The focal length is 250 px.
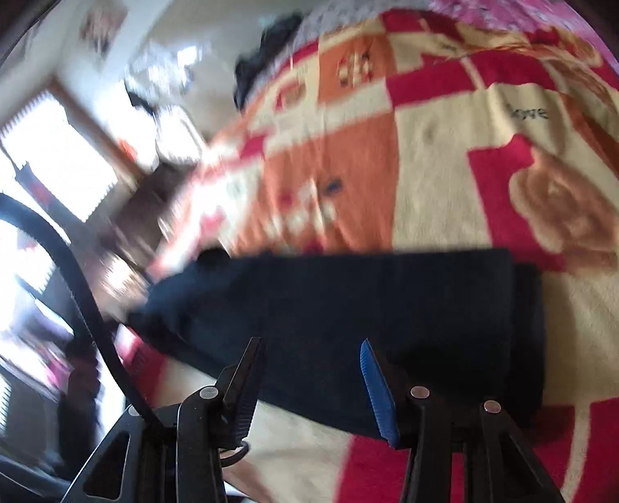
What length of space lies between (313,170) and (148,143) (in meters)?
2.302

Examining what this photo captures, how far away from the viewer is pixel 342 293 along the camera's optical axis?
177 millimetres

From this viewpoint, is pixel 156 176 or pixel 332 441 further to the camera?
pixel 156 176

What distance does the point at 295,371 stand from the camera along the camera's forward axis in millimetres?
161

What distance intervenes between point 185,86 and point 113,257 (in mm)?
1653

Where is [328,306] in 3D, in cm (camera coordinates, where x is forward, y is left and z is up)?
(17.6, -1.4, -3.9)

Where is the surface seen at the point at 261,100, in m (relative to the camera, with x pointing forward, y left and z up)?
(0.859, 0.187, 0.604)

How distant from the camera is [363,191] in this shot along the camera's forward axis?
0.271m

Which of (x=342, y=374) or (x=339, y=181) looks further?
(x=339, y=181)

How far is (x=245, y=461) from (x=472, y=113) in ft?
1.386

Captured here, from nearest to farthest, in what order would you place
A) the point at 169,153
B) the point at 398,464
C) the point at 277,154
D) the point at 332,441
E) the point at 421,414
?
the point at 421,414
the point at 398,464
the point at 332,441
the point at 277,154
the point at 169,153

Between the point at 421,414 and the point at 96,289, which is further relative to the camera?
the point at 96,289

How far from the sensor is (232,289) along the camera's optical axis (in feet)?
0.796

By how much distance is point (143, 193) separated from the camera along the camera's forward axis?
156.1 cm

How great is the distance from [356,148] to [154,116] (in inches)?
82.66

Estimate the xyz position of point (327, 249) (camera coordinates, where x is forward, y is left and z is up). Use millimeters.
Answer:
(246, -18, 2)

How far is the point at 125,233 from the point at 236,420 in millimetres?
1857

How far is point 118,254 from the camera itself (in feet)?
6.224

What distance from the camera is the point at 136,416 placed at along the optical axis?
0.175 feet

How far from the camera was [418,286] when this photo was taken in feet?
0.481

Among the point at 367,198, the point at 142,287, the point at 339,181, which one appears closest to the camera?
the point at 367,198

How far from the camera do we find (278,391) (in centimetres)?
16.1

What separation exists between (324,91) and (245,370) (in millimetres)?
800
